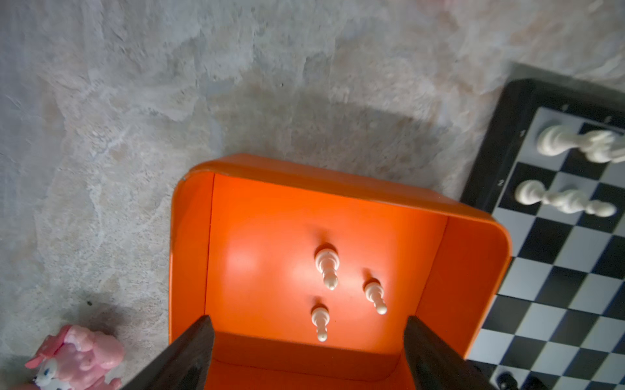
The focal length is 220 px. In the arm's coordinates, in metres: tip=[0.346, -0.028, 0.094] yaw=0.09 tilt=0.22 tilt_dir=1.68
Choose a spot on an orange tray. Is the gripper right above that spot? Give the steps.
Orange tray: pixel (257, 210)
Going straight down, the gripper lands at: (306, 241)
Error right in the picture ≈ -0.037 m
Error up in the picture ≈ 0.024 m
Picture right, in the arm's axes = (cos(yaw), sin(yaw)) = (cos(0.09), sin(0.09)) = (0.996, 0.090)
Picture up, in the arm's axes = (-sin(yaw), cos(yaw)) = (-0.090, 0.996)
Move = error right × picture right + error up × picture up = -0.037 × (0.996, 0.090) + 0.024 × (-0.090, 0.996) = (-0.039, 0.021) m
Target = tip + move = (0.346, -0.028) + (-0.039, 0.021) = (0.307, -0.007) m
Distance to move = √((-0.039)² + 0.021²) = 0.044 m
Lined up (within 0.02 m)? 0.044 ≥ 0.02, so no
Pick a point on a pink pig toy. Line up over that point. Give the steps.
Pink pig toy: pixel (76, 355)
Going straight down, the gripper lands at: (306, 241)
Error right in the picture ≈ -0.175 m
Error up in the picture ≈ -0.076 m
Picture right, in the arm's axes = (cos(yaw), sin(yaw)) = (cos(0.09), sin(0.09)) = (0.996, 0.090)
Picture up, in the arm's axes = (-sin(yaw), cos(yaw)) = (-0.090, 0.996)
Move = error right × picture right + error up × picture up = -0.175 × (0.996, 0.090) + (-0.076) × (-0.090, 0.996) = (-0.167, -0.091) m
Target = tip + move = (0.346, -0.028) + (-0.167, -0.091) = (0.179, -0.119) m
Distance to move = √((-0.167)² + (-0.091)²) = 0.190 m
Lined up before the move (within 0.02 m)? 0.190 ≥ 0.02, so no
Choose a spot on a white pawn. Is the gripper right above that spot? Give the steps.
White pawn: pixel (530, 195)
Going straight down, the gripper lands at: (306, 241)
Error right in the picture ≈ 0.151 m
Error up in the picture ≈ 0.040 m
Picture right, in the arm's axes = (cos(yaw), sin(yaw)) = (cos(0.09), sin(0.09)) = (0.996, 0.090)
Picture up, in the arm's axes = (-sin(yaw), cos(yaw)) = (-0.090, 0.996)
Move = error right × picture right + error up × picture up = 0.151 × (0.996, 0.090) + 0.040 × (-0.090, 0.996) = (0.147, 0.053) m
Target = tip + move = (0.346, -0.028) + (0.147, 0.053) = (0.493, 0.025) m
Distance to move = √(0.147² + 0.053²) = 0.156 m
Lined up (within 0.02 m)? 0.156 ≥ 0.02, so no
